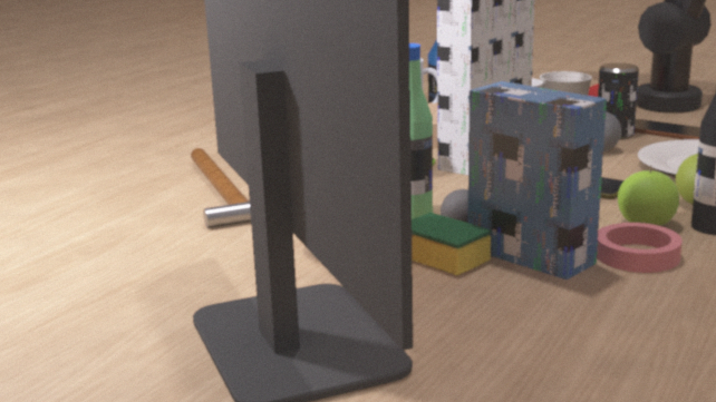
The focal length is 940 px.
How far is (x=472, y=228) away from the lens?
1.111 metres

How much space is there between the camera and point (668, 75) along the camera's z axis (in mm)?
1763

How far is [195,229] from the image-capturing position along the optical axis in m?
1.250

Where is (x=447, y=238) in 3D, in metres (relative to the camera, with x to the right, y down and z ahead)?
(0.104, 0.044, 1.083)

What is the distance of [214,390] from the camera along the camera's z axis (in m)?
0.859

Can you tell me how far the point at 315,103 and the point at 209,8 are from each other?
0.358 m

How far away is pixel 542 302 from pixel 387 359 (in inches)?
8.53

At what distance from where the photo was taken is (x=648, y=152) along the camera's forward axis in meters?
1.480

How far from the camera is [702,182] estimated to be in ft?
3.825

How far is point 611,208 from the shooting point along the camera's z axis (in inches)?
50.28

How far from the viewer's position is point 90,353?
934 millimetres

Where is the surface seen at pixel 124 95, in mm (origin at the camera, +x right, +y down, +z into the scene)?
(-496, -225, 2031)

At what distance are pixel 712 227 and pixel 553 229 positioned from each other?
0.836 ft

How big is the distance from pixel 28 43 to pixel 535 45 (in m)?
1.405

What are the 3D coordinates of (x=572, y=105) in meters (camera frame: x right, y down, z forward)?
(0.231, -0.103, 1.008)

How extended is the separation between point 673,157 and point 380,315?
94.4 cm

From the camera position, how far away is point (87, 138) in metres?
1.703

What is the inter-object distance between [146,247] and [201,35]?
5.470 ft
